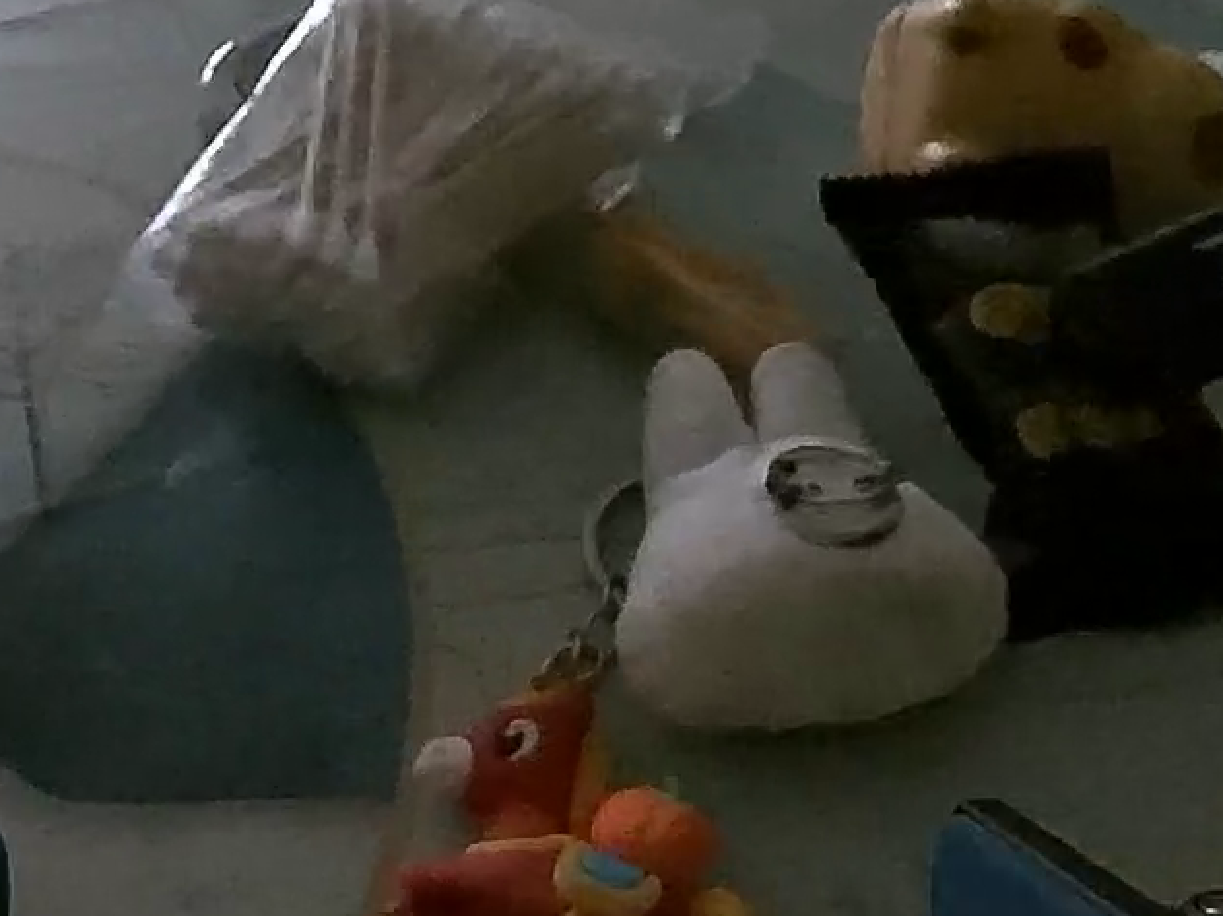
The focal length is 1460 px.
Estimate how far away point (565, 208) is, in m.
0.240
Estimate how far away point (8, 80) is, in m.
0.292
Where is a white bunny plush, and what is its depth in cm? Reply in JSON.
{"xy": [794, 588], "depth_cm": 17.9}
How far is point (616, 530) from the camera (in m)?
0.217
